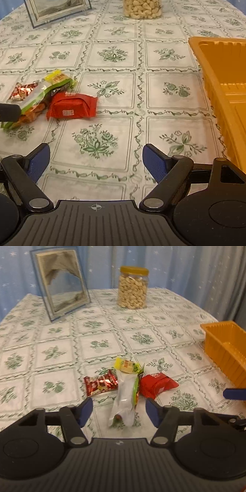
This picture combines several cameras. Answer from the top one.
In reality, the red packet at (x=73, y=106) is thirty millimetres wide.
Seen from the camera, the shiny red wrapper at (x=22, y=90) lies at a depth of two hundred seventy-five millimetres.
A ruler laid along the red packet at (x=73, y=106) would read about fifty-seven millimetres.
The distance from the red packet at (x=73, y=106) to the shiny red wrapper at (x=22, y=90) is ninety-six millimetres.
